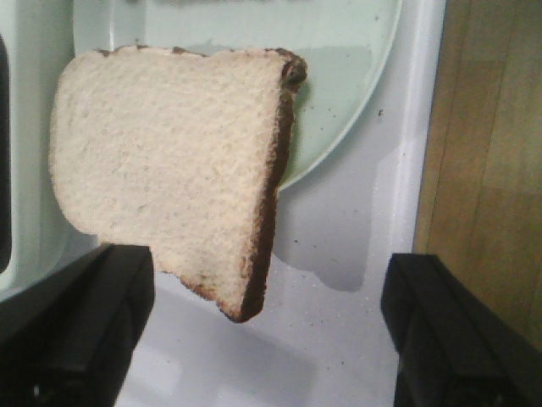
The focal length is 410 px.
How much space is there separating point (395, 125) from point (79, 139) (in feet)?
0.523

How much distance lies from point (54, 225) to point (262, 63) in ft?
0.537

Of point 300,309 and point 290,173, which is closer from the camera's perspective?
point 290,173

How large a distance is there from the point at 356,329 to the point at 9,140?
200mm

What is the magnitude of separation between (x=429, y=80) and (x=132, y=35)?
0.168 m

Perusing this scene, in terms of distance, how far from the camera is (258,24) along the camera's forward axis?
20.1 centimetres

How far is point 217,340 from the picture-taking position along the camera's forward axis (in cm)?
24.1

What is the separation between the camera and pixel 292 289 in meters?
0.211

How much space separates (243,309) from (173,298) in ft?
0.327

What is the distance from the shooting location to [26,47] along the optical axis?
21.6 centimetres

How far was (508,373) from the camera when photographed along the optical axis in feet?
0.227

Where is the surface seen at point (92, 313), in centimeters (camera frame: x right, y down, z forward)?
(-3.5, 2.5, 8.1)

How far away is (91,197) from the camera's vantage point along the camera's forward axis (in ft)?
0.714

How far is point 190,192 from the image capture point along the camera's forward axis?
18.6cm

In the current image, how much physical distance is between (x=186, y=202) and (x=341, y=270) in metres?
0.079

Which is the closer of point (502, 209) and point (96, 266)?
point (96, 266)

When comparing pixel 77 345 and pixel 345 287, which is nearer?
pixel 77 345

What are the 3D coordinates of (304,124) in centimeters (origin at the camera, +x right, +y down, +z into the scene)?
(1.5, -2.8, 19.3)

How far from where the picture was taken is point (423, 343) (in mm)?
82

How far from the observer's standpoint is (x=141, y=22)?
23.9 centimetres

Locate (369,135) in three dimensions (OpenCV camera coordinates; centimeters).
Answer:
(4.3, -2.2, 18.3)

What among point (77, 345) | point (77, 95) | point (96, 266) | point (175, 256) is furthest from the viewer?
point (77, 95)

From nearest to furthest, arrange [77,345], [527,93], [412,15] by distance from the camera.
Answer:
[77,345]
[412,15]
[527,93]
